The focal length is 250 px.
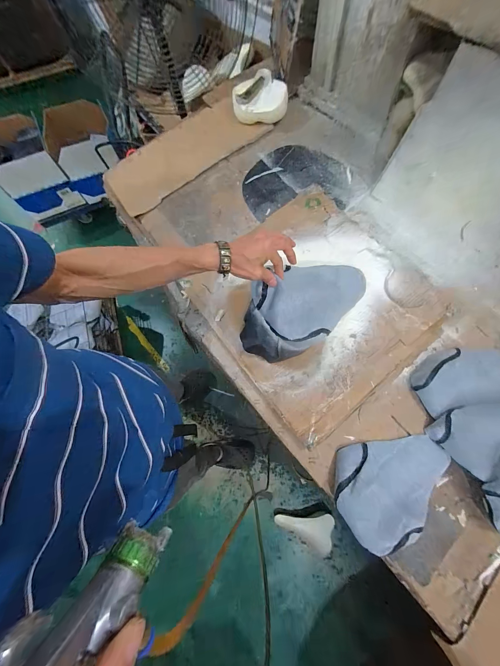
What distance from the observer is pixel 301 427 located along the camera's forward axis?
57.5 cm

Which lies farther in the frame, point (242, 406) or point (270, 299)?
point (242, 406)

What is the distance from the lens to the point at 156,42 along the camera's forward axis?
93.4 centimetres

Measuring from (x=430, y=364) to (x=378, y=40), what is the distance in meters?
0.92

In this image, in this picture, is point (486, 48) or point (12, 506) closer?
point (12, 506)

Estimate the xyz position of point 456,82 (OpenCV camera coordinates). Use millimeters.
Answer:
(469, -567, 532)

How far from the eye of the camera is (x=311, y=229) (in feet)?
2.50

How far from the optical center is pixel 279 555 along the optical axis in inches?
44.11

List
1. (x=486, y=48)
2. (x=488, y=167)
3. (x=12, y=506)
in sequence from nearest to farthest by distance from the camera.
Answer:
(x=12, y=506), (x=486, y=48), (x=488, y=167)

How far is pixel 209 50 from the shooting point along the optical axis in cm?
95.8

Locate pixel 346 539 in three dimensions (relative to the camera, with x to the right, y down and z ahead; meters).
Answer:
(0.456, 0.964, 1.152)

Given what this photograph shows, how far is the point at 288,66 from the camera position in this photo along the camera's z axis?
86.3cm

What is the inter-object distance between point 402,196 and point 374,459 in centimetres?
74.9

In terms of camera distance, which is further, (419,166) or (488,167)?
(419,166)

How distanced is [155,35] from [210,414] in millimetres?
1601

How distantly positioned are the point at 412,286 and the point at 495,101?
1.386 feet

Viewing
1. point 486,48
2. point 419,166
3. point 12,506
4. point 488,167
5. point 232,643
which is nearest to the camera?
point 12,506

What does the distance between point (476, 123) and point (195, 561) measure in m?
1.79

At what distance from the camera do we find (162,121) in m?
1.34

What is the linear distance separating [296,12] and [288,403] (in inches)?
45.78

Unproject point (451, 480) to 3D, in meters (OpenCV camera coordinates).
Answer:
(0.495, 0.362, 0.590)

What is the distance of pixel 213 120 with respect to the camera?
2.963 ft

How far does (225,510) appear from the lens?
121.4 centimetres
